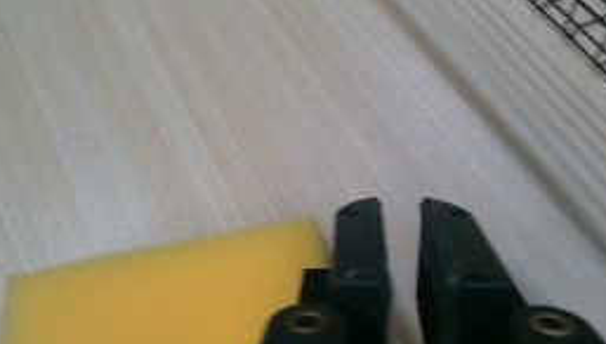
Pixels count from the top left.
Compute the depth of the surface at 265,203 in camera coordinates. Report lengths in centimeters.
14.7 cm
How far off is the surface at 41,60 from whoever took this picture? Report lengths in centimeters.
18.7 cm
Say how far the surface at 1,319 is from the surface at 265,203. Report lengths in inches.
3.1 in
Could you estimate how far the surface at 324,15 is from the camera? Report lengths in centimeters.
17.4 cm
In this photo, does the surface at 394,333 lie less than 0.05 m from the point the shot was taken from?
no
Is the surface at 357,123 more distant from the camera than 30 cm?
no
